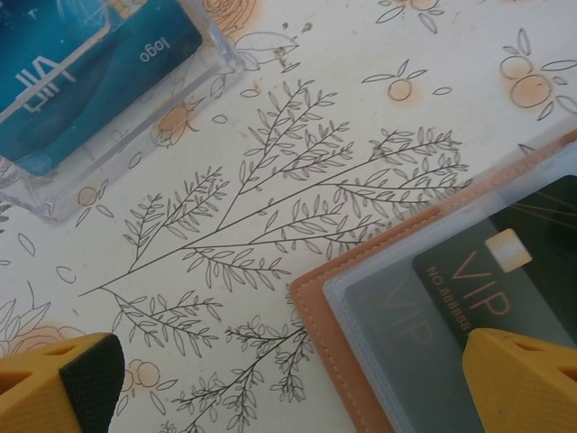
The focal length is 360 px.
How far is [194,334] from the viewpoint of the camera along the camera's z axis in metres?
0.132

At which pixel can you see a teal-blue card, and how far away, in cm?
(90,64), 12.7 cm

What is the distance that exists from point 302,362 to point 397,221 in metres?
0.059

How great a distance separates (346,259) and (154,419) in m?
0.093

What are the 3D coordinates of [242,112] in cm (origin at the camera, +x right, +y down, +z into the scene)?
(-1.7, -4.1, 14.1)

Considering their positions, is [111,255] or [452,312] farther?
[111,255]

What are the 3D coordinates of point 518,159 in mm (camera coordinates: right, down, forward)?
(79, -19, 118)

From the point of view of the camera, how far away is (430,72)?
0.421 feet

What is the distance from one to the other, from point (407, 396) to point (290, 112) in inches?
4.15

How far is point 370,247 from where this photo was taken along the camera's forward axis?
0.400ft

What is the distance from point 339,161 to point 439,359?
7.3cm

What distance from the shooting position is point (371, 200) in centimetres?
12.6

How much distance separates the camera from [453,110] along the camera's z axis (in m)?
0.125

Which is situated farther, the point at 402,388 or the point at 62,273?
the point at 62,273

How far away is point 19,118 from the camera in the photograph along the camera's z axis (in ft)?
0.420

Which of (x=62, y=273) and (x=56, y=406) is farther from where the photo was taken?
(x=62, y=273)

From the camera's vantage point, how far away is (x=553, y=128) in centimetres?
11.7

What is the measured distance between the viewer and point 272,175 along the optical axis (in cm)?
13.5
